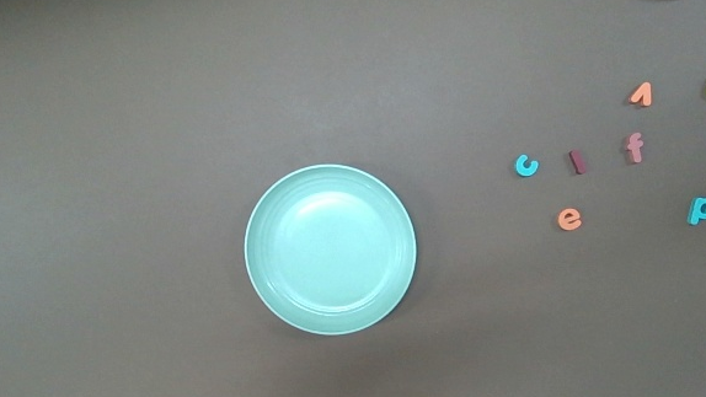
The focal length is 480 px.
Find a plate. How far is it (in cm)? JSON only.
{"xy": [331, 252], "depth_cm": 56.6}
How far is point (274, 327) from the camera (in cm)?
58.7
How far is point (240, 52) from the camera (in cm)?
54.5
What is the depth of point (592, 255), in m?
0.56
